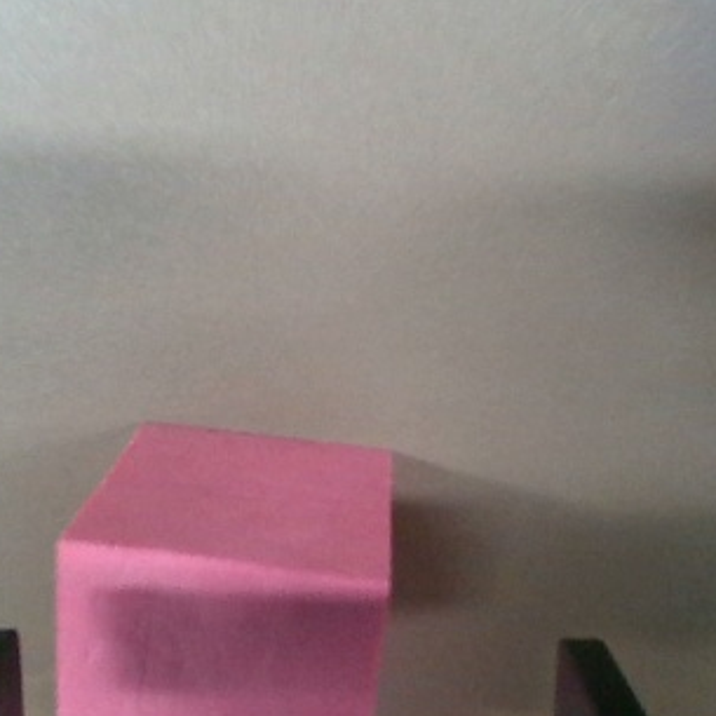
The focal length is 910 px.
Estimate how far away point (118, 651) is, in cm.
16.5
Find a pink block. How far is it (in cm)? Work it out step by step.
Pixel: (228, 555)
Edge pixels: (60, 619), (380, 656)
Span in the image = sqrt((380 - 60)^2 + (656 - 619)^2) = 322 px
True span ≈ 5.8 cm
Distance = focal length * true span / span in the image = 910 * 5.8 / 322 = 16.4 cm
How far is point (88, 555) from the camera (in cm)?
16.0
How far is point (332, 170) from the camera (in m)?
0.20
